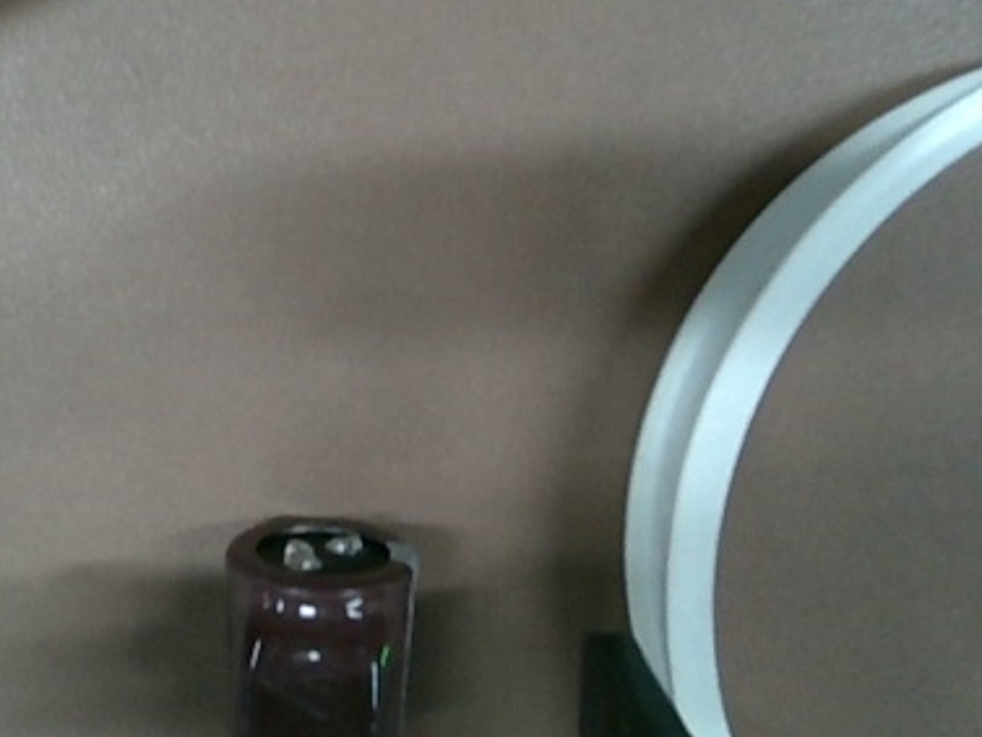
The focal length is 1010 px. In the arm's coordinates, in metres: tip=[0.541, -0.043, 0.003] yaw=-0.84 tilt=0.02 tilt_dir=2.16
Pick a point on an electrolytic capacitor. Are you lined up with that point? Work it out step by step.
Electrolytic capacitor: pixel (316, 712)
Going straight down, the gripper lands at: (283, 687)
Error right in the picture ≈ 0.006 m
Error up in the picture ≈ 0.001 m
Picture right, in the arm's axes = (cos(yaw), sin(yaw)) = (cos(-0.84), sin(-0.84)) = (0.667, -0.745)
Picture up, in the arm's axes = (-sin(yaw), cos(yaw)) = (0.745, 0.667)
Move = error right * picture right + error up * picture up = 0.006 * (0.667, -0.745) + 0.001 * (0.745, 0.667) = (0.005, -0.004) m
Target = tip + move = (0.541, -0.043) + (0.005, -0.004) = (0.546, -0.047) m
Length of the move = sqrt(0.005^2 + (-0.004)^2) = 0.006 m
Lined up (within 0.02 m)? 0.006 < 0.02, so yes
